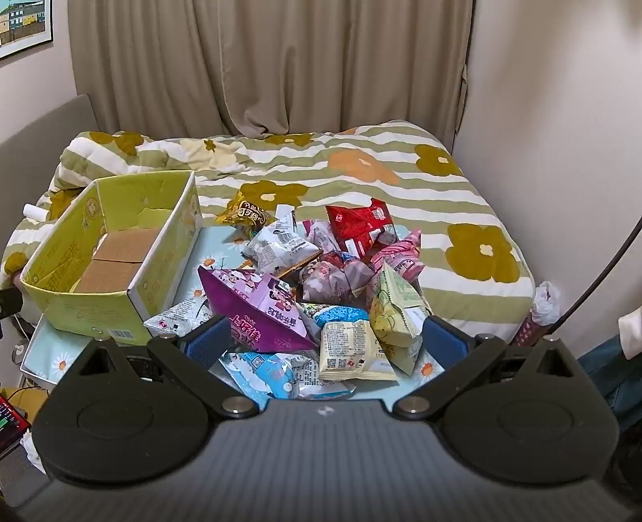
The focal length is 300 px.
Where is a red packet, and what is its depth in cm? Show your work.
Position in the image: (360, 227)
Opposite edges: (334, 235), (390, 216)
Size in the image = sqrt((390 - 334)**2 + (235 - 216)**2) = 59 px
Real size ~ 10.5 cm
Depth = focal length * real size / size in the image = 300 * 10.5 / 59 = 53.4 cm
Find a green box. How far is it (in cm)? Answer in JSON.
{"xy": [128, 202], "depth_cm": 53.6}
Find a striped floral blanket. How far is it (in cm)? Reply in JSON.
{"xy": [476, 280], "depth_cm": 74.9}
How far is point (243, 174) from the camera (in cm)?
114.0
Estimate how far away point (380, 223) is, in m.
0.509
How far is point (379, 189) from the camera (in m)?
1.022
